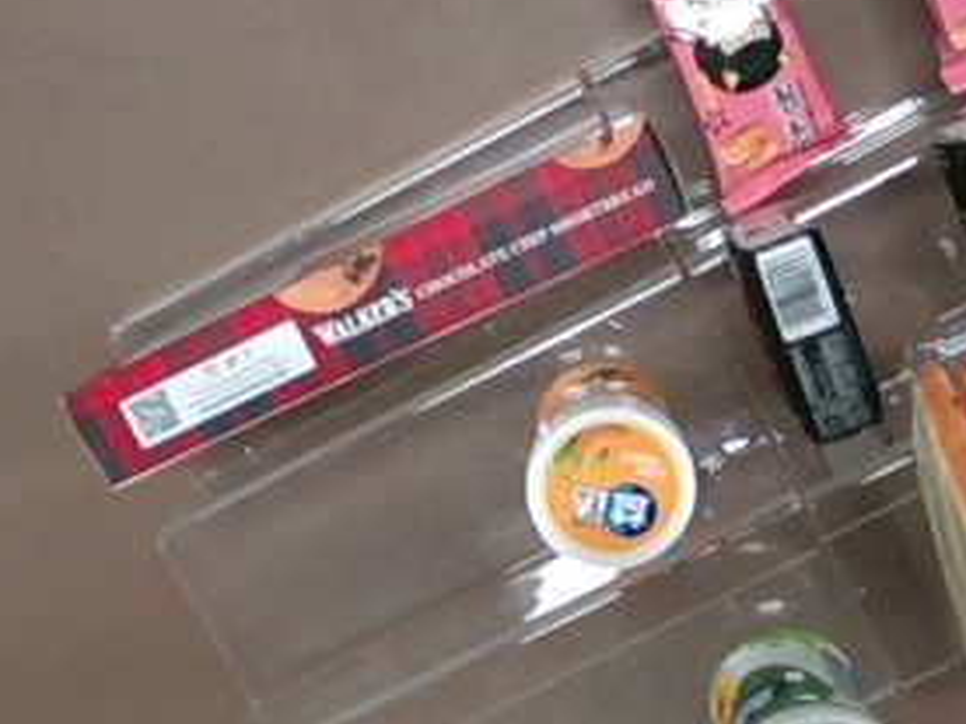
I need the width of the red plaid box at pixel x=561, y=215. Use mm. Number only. 41
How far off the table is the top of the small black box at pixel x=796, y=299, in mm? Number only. 144
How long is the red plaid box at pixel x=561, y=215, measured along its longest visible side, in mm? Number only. 237
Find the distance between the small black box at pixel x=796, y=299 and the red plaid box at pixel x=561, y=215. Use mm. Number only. 89
